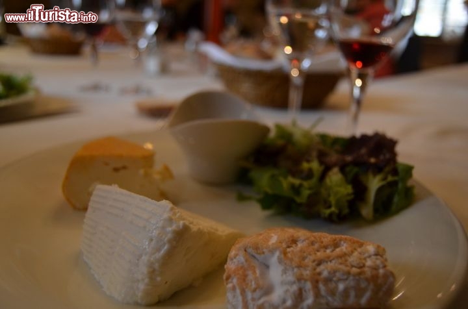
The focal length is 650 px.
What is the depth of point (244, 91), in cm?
52.0
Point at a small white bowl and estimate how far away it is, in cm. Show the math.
Location: (216, 134)
Endpoints: (203, 93), (230, 181)
Size in the image = √((230 − 203)² + (181 − 93)²) = 92 px
Real size ≈ 5.3 cm
Depth = focal length × real size / size in the image = 650 × 5.3 / 92 = 37.4 cm
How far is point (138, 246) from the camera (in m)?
0.276
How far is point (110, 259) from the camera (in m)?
0.282
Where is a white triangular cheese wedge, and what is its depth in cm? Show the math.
Location: (149, 245)
Endpoints: (82, 235), (225, 258)
Size in the image = √((225 − 82)² + (258 − 235)²) = 145 px
Real size ≈ 6.3 cm
Depth = focal length × real size / size in the image = 650 × 6.3 / 145 = 28.2 cm
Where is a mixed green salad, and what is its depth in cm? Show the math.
Location: (328, 174)
Endpoints: (242, 167), (413, 187)
Size in the image = √((413 − 242)² + (187 − 167)²) = 172 px
Real size ≈ 9.1 cm
Depth = focal length × real size / size in the image = 650 × 9.1 / 172 = 34.4 cm
